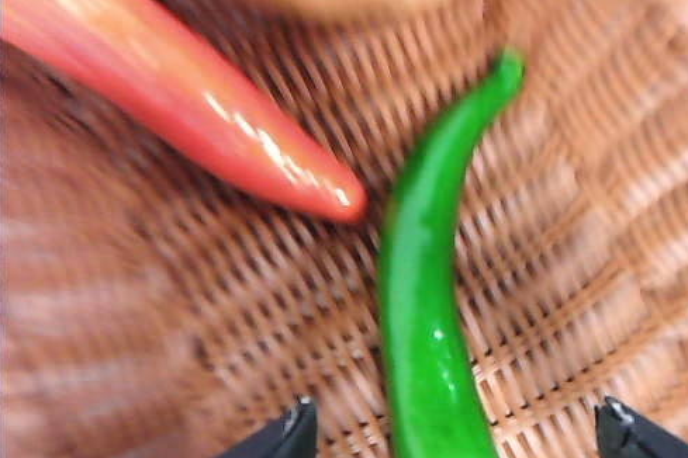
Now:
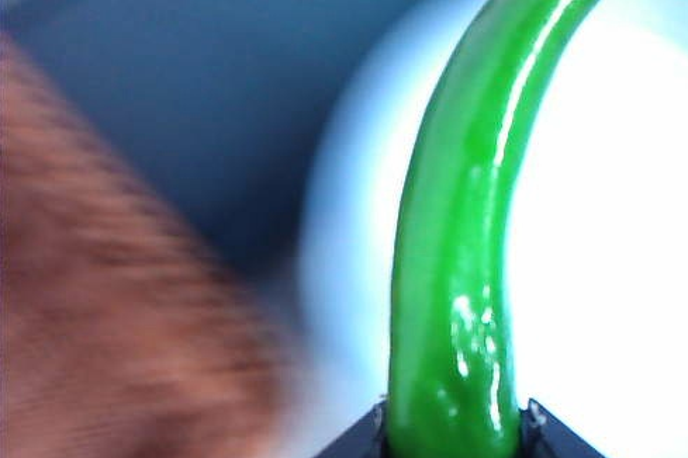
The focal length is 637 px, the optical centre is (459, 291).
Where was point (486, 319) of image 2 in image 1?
moved
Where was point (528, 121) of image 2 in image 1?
moved
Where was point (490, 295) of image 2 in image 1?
moved
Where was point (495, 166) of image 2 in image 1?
moved
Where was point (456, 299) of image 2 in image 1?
moved
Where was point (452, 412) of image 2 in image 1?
moved
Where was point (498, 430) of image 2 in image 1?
moved
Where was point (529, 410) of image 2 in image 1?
on the gripper
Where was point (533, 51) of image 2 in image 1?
moved
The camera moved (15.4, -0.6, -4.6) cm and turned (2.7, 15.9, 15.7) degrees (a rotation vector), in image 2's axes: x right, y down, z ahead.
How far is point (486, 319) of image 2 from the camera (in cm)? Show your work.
Same point in image 1: it moved, so can't triangulate
Estimated depth ~ 11.1 cm
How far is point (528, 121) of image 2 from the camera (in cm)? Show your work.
Same point in image 1: it moved, so can't triangulate
Estimated depth ~ 12.3 cm
